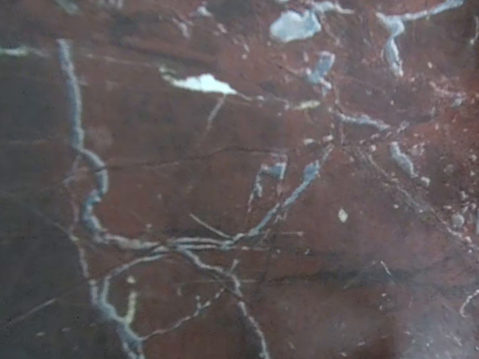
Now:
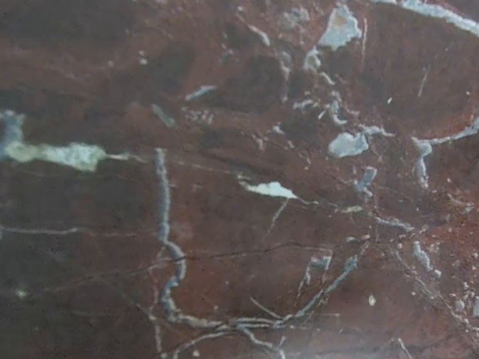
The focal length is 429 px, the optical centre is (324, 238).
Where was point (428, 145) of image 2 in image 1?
[398, 22]
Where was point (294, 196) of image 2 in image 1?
[232, 91]
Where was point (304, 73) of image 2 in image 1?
out of view
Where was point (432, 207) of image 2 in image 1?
[411, 99]
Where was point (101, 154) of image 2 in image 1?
out of view
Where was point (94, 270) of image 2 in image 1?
[1, 184]
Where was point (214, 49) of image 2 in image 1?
out of view
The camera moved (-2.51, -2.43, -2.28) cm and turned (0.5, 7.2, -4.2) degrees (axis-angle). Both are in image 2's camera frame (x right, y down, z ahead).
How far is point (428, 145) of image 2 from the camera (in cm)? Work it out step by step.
Same point in image 1: (398, 22)
Lens distortion: small, but non-square pixels can throw off triangulation
Depth by eye ≈ 14.3 cm
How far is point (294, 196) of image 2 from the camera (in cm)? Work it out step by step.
Same point in image 1: (232, 91)
Lens distortion: small, but non-square pixels can throw off triangulation
Depth by eye ≈ 12.8 cm
